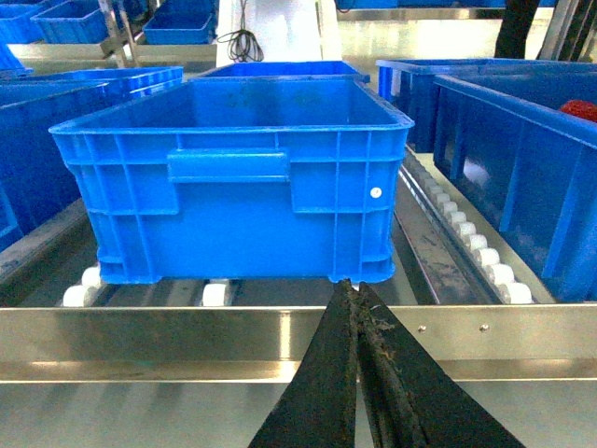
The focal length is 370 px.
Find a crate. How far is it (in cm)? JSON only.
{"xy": [230, 177], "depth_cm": 31.2}
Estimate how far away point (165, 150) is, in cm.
31.4
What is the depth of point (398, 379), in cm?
6.8
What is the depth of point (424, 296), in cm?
35.7
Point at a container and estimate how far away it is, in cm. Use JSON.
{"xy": [407, 86], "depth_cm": 81.8}
